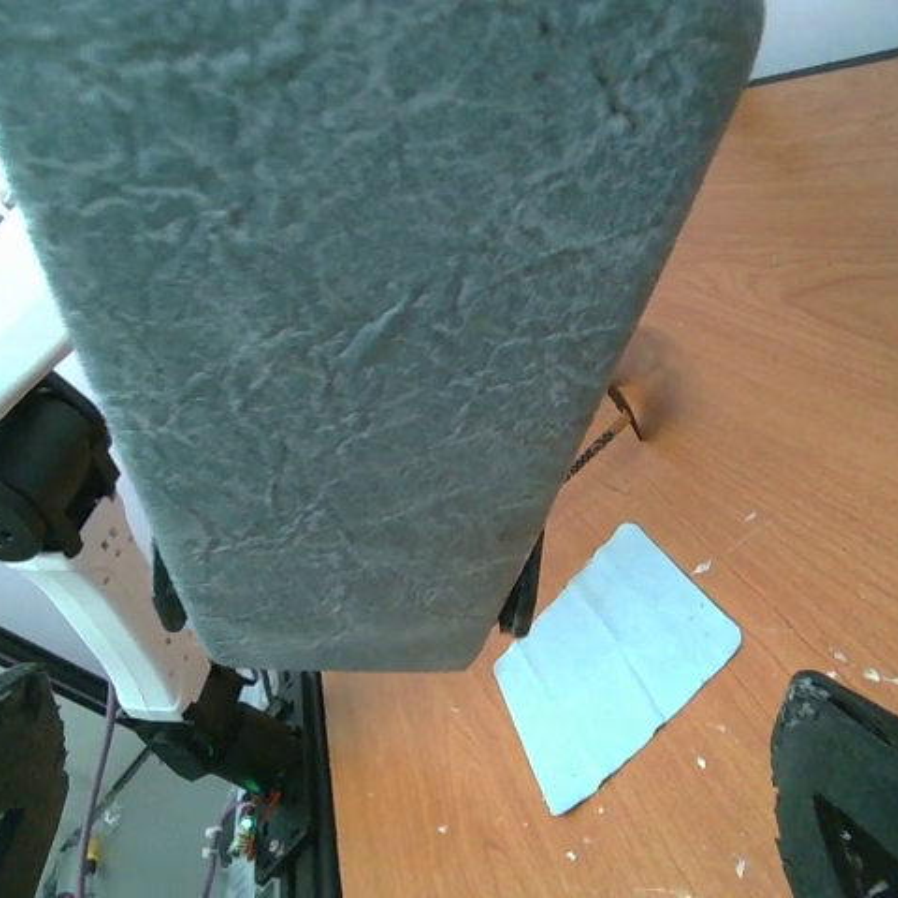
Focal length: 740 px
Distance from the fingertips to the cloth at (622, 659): 13.9 inches.
